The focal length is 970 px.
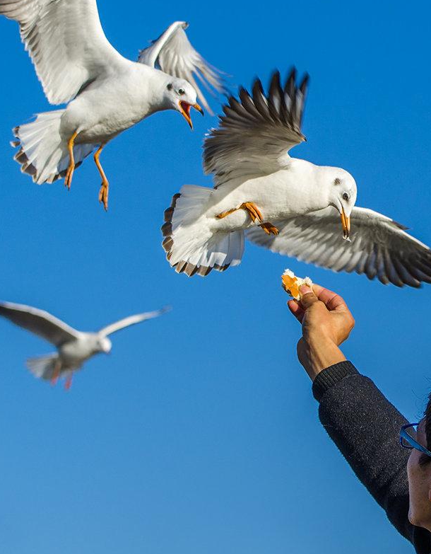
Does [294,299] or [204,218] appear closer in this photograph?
[294,299]

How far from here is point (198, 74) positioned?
6273 mm

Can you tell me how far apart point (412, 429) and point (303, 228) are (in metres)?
3.15

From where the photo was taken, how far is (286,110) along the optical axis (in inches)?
167

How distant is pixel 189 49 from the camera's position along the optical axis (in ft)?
21.0

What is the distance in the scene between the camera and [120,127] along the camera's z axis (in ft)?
13.3

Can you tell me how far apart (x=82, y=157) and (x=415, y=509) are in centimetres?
263

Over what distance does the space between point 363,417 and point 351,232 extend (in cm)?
286

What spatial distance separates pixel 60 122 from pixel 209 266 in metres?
0.95

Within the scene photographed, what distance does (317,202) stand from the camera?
472cm

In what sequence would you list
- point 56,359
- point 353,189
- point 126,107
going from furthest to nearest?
point 353,189, point 126,107, point 56,359

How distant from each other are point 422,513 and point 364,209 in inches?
128

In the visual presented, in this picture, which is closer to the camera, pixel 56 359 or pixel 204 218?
pixel 56 359

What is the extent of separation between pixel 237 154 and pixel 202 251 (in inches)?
19.0

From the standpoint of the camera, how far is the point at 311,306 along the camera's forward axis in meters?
3.07

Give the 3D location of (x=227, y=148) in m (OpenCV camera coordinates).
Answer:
(0.06, -0.60, 4.50)

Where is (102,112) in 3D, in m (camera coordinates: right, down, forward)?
(-0.47, -0.68, 4.03)

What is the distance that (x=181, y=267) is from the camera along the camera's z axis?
4.51 meters

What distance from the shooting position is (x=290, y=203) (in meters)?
4.61

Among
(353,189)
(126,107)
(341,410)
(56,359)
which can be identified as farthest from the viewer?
(353,189)

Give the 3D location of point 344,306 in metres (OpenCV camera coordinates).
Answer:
(0.41, 0.10, 3.12)

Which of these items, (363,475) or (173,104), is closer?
(363,475)

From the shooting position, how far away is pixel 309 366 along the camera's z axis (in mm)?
2888
